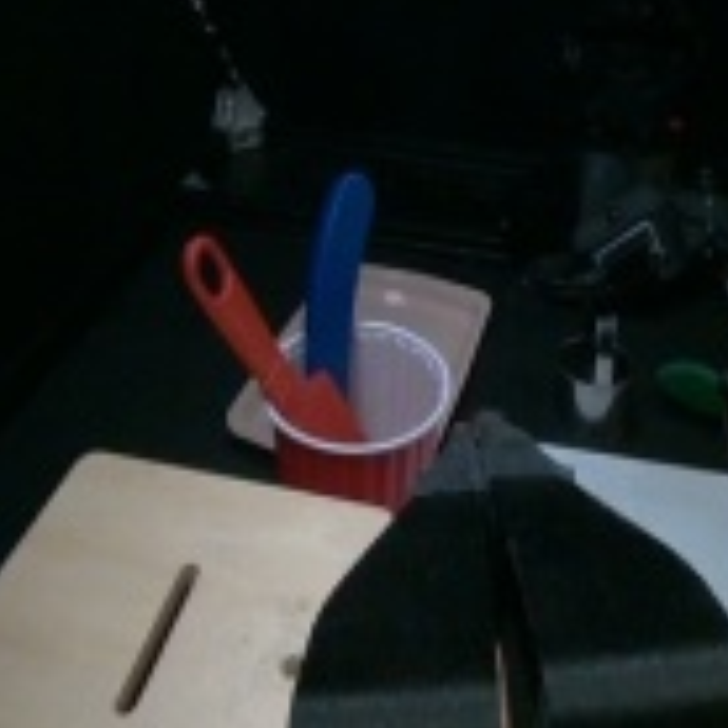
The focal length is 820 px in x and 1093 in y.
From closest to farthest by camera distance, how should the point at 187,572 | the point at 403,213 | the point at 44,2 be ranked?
the point at 187,572 < the point at 44,2 < the point at 403,213

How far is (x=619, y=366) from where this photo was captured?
60.7 cm

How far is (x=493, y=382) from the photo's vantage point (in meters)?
0.648

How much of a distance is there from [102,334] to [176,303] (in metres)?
0.065

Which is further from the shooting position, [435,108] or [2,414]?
[435,108]

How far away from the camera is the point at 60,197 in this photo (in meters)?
0.702

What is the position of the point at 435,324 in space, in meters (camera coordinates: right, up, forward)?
(0.062, 0.026, 0.703)

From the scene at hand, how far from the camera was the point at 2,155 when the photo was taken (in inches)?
24.85

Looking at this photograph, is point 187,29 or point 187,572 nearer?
point 187,572

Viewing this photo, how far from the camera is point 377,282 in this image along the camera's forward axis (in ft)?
2.446

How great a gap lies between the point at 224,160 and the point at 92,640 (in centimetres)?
68.4

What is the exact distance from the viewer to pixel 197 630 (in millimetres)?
320

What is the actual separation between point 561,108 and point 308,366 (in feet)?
2.048

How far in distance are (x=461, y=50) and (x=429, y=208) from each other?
19.6 centimetres

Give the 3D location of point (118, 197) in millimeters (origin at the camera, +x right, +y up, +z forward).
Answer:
(-228, 117, 790)

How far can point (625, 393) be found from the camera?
0.612 m

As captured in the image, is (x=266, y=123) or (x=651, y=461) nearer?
(x=651, y=461)

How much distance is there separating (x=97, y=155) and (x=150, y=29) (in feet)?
0.424

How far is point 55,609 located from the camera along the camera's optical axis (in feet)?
1.084

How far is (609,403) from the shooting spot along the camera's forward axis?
0.604 metres

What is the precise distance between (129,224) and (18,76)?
18.3 centimetres

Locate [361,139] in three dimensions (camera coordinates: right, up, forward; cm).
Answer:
(-0.2, 20.5, 99.3)

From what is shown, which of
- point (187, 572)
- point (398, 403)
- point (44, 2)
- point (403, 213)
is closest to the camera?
point (187, 572)
